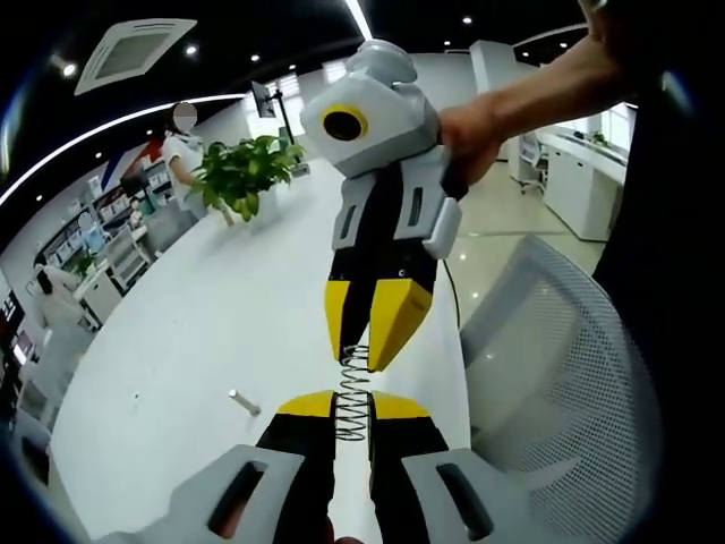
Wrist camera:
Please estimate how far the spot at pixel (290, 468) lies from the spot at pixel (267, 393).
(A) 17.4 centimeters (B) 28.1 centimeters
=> B
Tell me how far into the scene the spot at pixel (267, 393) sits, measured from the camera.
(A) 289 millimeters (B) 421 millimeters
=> A
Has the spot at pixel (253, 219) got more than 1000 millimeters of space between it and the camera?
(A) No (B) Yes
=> A
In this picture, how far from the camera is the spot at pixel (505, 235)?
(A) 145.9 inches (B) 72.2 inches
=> B
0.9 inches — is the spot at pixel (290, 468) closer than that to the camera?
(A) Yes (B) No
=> B
